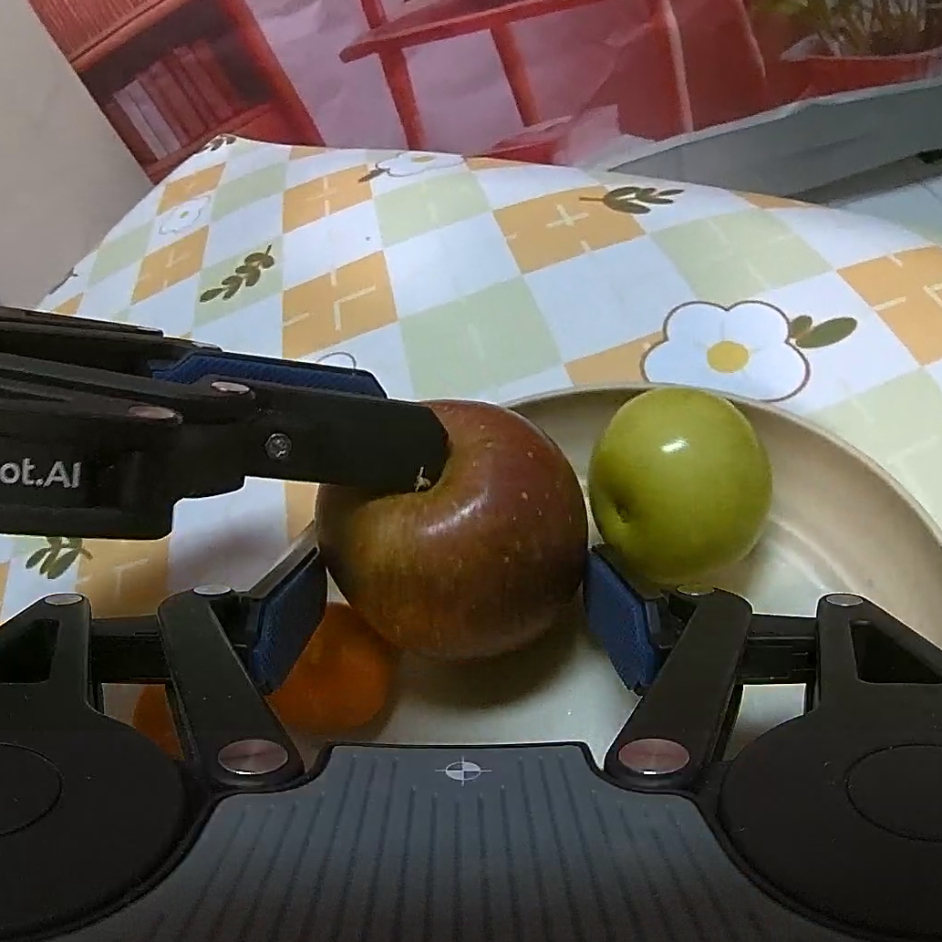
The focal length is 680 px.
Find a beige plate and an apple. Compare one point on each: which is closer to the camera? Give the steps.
Beige plate: pixel (843, 527), depth: about 15.1 cm
Apple: pixel (463, 568), depth: about 12.4 cm
Comparison: 12.4 < 15.1
Closer: apple
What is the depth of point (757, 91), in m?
0.736
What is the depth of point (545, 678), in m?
0.166
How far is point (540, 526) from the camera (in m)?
0.128
